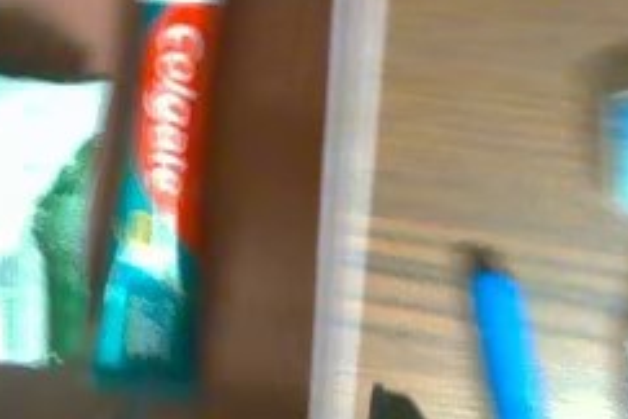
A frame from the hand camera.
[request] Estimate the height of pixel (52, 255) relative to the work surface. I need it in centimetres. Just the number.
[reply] 2.5
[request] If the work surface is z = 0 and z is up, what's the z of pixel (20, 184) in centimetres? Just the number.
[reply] 3.1
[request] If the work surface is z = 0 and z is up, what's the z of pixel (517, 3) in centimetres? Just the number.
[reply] 0.0
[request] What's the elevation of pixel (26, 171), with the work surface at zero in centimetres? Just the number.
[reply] 3.1
